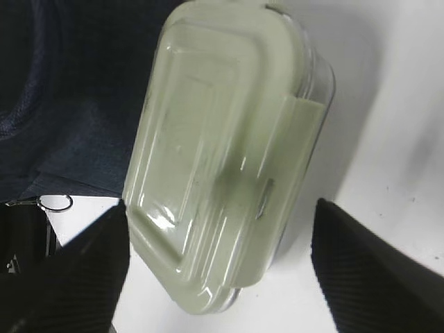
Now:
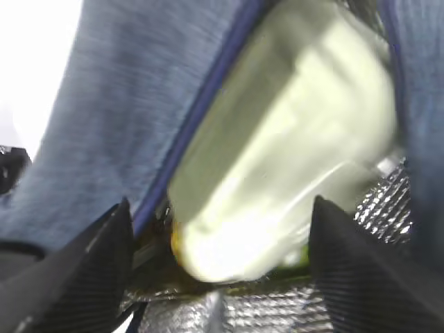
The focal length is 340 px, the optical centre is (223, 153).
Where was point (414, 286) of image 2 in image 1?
on the gripper
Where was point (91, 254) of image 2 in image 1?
on the gripper
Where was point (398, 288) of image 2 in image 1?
on the gripper
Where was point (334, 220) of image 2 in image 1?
on the gripper
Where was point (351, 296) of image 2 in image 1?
on the gripper
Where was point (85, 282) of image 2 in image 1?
on the gripper
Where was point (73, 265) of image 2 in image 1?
on the gripper
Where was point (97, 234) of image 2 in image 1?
on the gripper
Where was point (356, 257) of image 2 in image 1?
on the gripper
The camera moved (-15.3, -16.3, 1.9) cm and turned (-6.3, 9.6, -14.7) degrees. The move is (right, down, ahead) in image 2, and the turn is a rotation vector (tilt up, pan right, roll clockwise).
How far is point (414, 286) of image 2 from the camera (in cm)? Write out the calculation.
Match in image 1: it moves with the camera, so can't triangulate
Depth by eye ≈ 7.0 cm
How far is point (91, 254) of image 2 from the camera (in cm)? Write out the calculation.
Match in image 1: it moves with the camera, so can't triangulate
Depth by eye ≈ 8.6 cm
